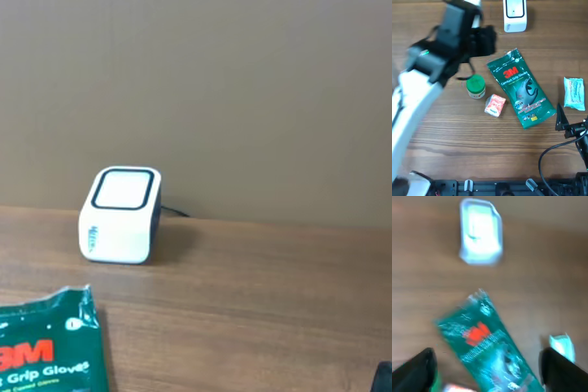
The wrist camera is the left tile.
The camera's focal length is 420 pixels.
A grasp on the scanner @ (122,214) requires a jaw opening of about 9.5 centimeters.
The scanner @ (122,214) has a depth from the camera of 50.5 centimeters.
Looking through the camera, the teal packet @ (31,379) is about 32.4 centimeters away.
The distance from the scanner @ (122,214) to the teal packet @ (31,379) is 23.0 centimeters.
